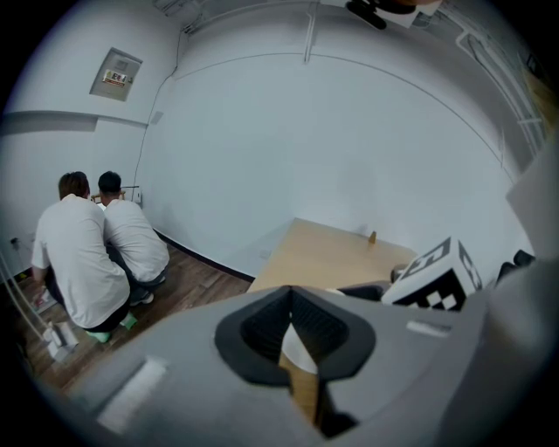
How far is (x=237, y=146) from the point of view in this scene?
2.887 ft

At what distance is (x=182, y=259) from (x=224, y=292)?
0.595 m

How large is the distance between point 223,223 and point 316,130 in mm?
1004

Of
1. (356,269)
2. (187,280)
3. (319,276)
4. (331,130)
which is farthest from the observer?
(187,280)

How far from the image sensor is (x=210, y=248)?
3.817ft

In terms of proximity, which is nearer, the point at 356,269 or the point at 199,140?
the point at 356,269

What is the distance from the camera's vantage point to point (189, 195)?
41.68 inches

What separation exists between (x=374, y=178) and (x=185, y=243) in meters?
1.795

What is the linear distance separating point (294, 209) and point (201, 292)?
101.6cm

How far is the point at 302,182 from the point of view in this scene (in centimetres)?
86.7

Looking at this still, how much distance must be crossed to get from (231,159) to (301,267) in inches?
36.43

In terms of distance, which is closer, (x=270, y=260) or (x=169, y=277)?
(x=270, y=260)

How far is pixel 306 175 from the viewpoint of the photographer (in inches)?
33.50

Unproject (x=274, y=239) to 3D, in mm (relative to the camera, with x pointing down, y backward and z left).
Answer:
(137, -1013, 69)

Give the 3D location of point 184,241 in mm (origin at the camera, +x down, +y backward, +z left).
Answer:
(208, -1211, 1058)

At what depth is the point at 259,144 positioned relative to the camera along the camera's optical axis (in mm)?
850

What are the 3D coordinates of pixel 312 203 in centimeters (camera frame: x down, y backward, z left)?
(-12.6, -89.0, -19.7)

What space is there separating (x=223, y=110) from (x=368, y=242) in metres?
1.457

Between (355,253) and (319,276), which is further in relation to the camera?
(355,253)

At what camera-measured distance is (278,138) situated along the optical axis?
0.818 meters

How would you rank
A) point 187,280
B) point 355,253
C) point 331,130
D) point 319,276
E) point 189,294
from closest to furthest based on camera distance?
point 319,276 → point 355,253 → point 331,130 → point 189,294 → point 187,280

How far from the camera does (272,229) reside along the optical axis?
3.254 feet

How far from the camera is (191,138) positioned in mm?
921
